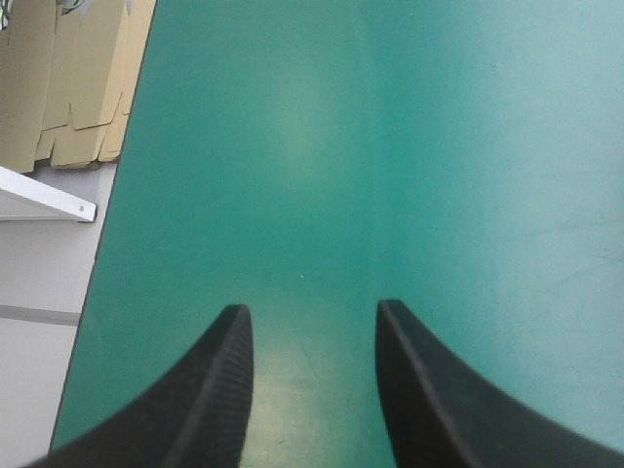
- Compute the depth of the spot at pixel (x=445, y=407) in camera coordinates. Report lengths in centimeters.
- about 7.2 centimeters
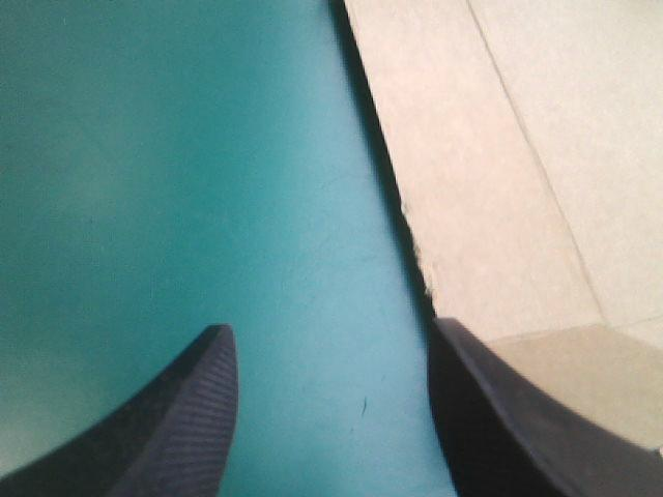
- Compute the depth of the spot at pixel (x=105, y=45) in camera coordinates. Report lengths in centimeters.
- about 31.1 centimeters
